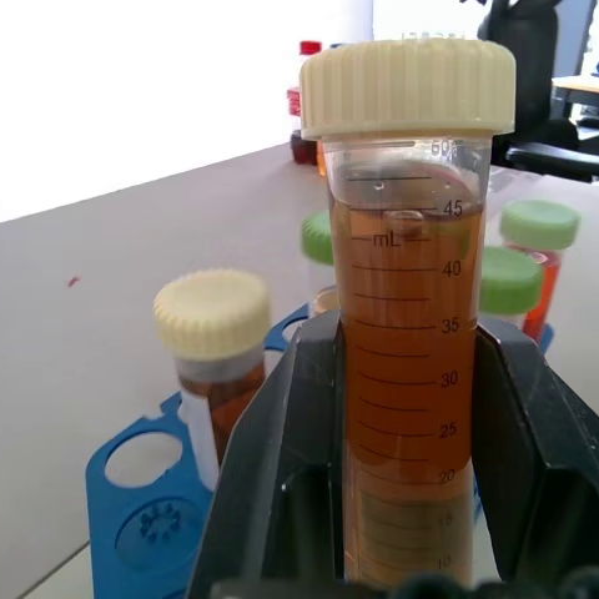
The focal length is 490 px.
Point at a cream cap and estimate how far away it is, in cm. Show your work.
Pixel: (210, 312)
Edges: (154, 315), (270, 315)
Apparent size = 270 - 154 = 116 px
Real size ≈ 3.5 cm
Distance = focal length × real size / apparent size = 490 × 3.5 / 116 = 14.8 cm
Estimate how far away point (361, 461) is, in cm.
9.1
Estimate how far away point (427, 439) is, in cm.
8.5
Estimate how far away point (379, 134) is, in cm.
6.9
